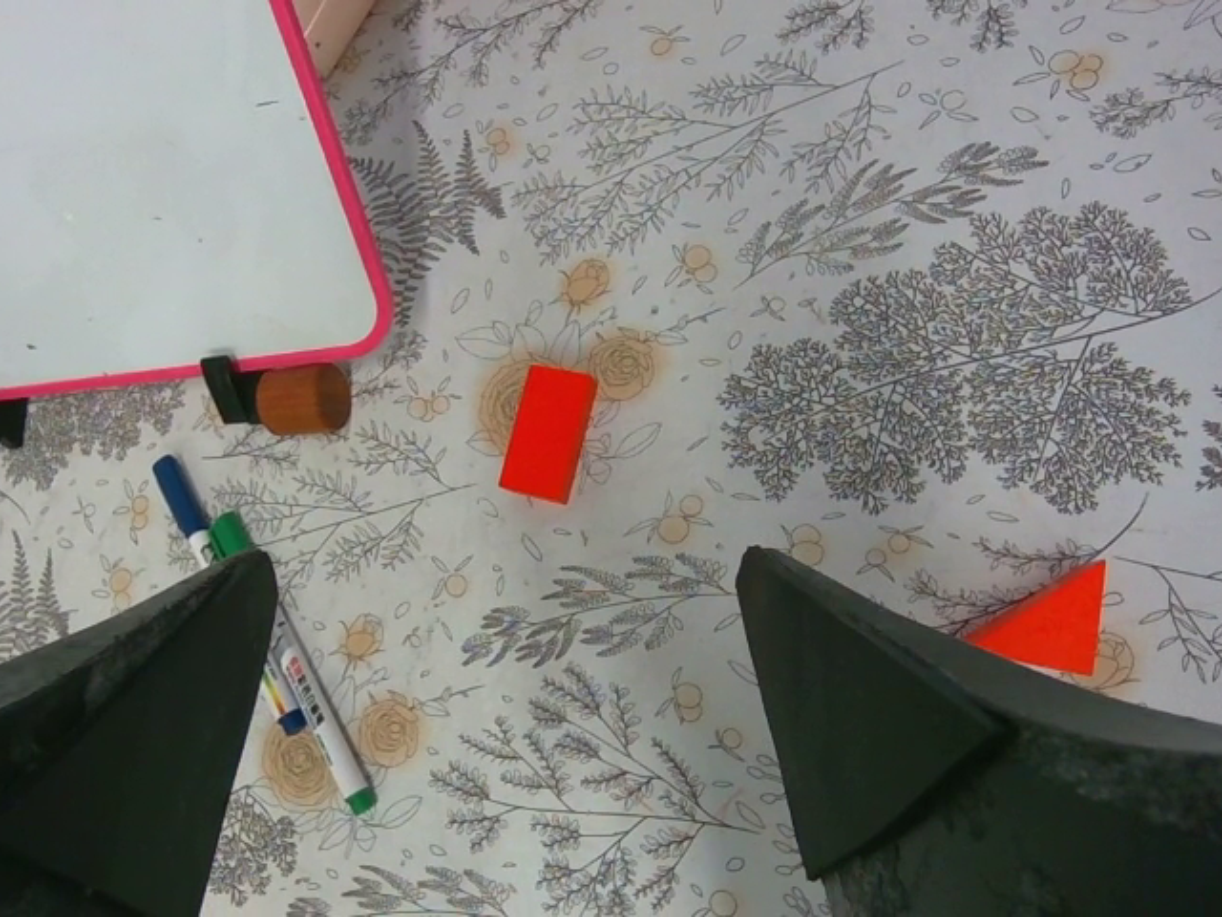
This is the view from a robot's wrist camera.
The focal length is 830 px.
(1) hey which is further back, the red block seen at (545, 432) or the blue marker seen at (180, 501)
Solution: The blue marker.
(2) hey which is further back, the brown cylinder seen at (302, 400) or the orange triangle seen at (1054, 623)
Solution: The brown cylinder.
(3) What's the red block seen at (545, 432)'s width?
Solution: Around 1.2 in.
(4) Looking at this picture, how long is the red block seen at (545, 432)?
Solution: Around 2.0 in.
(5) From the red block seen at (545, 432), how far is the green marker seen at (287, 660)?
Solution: Around 5.6 in.
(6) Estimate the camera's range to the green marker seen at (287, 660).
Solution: Around 13.5 in.
